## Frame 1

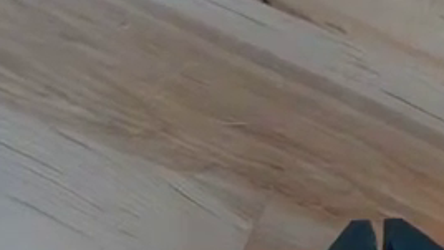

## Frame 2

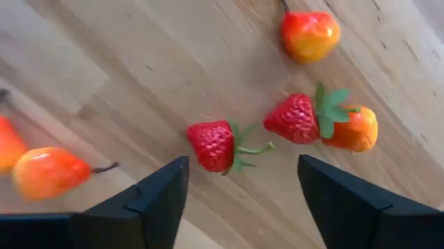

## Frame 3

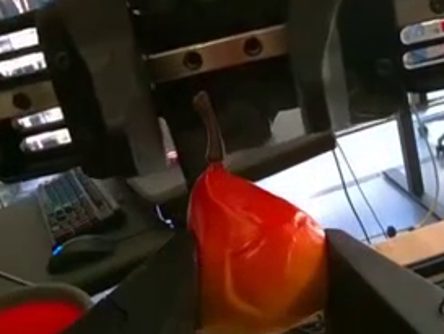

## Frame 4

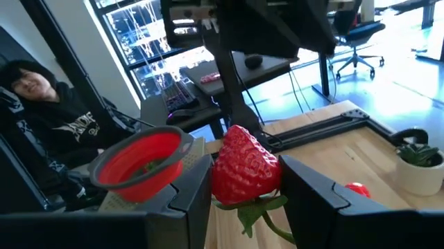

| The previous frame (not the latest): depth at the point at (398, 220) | 257.7 cm |
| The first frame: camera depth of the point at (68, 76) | 13.0 cm |
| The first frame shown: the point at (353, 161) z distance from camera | 12.5 cm |
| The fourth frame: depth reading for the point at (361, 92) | 252.1 cm |
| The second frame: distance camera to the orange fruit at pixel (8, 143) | 12.5 cm |
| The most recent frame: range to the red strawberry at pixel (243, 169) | 9.1 cm |
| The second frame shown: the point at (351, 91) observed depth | 16.0 cm |
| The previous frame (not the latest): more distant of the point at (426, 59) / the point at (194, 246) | the point at (426, 59) |
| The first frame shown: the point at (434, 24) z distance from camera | 11.7 cm |
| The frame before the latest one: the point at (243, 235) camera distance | 9.5 cm |
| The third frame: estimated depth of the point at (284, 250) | 9.4 cm |
